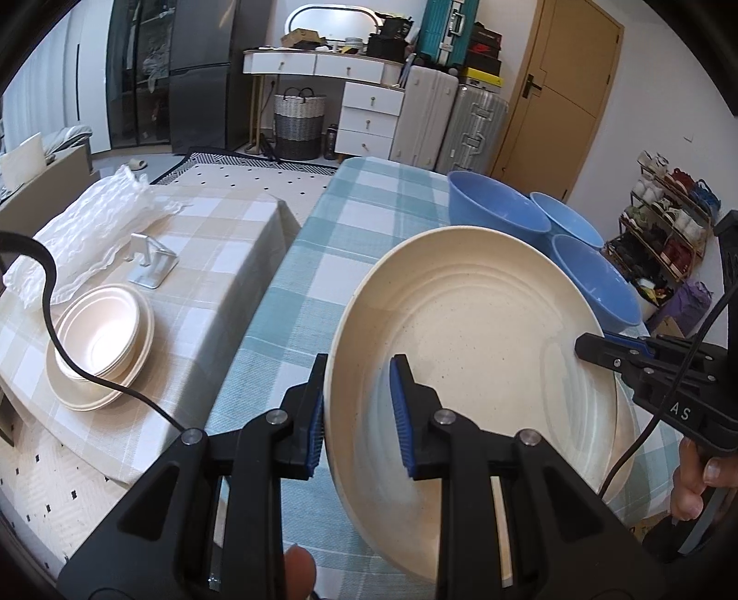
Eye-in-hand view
- From where this photo was taken, how far away is the point at 491,105? Give it in meters.
- That's 1.53 m.
- From where this photo was taken, how far away is the teal-and-white checked tablecloth at pixel 322,258? Give it in meters.
- That's 0.38 m.
- From where this photo was taken, how far away is the point at 332,287? Give it in meters.
- That's 0.34 m.
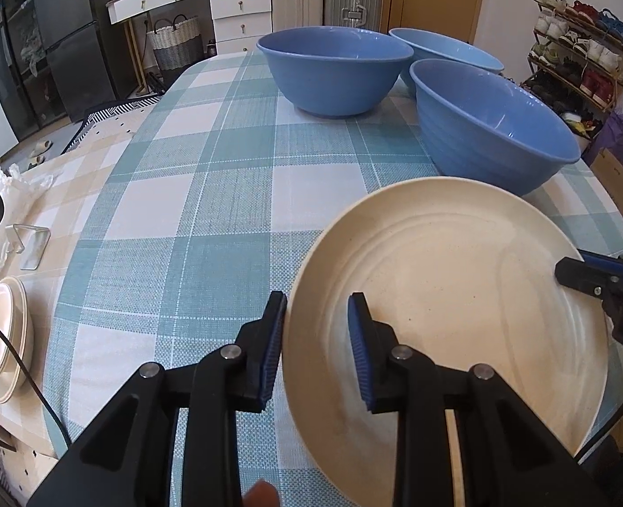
- From where this photo was taken, how far away is the teal-checked table at pixel 219,200? Give it in meters.
- That's 0.24 m.
- From where this photo was taken, how far away is the point at 255,401? Give it in meters.
- That's 0.07 m.
- From where this photo was taken, how far away is the wide cream plate at pixel 450,306? Give it in meters.
- That's 0.16 m.
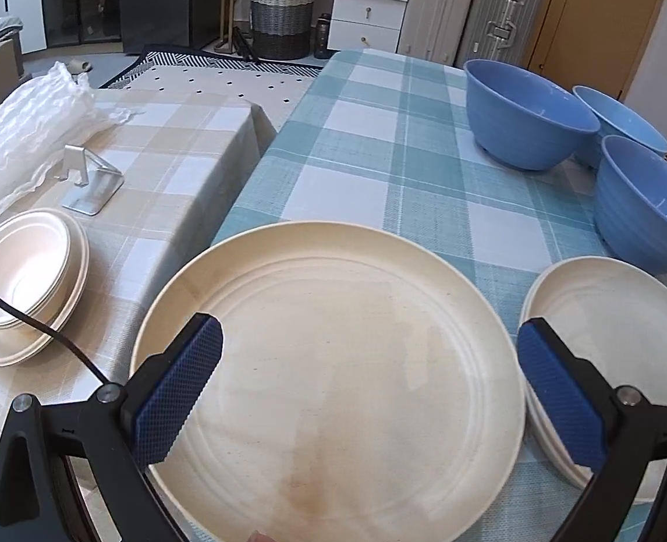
- From where this photo was taken, how far away is the point at 621,222? Give it in meters.
- That's 0.27 m.
- From where this photo was taken, how far away is the point at 256,326? Give it in meters.
- That's 0.24 m.
- From where this photo was taken, how far away is the point at 450,126? Give it in meters.
- That's 0.46 m.
